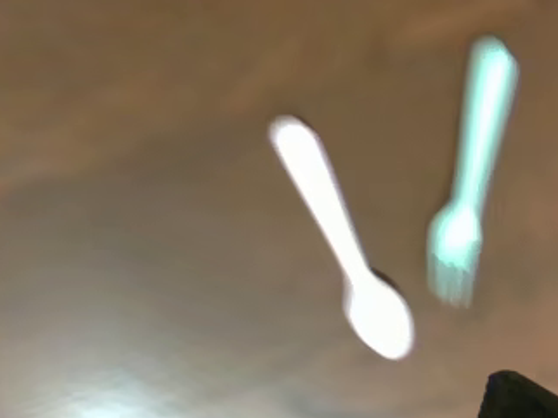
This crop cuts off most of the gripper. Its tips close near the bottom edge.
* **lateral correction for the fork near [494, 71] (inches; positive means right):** 6.4
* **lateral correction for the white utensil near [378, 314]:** right
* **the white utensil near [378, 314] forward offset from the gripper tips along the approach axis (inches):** 8.6
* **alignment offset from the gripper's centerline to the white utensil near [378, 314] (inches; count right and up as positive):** 3.7, -5.4
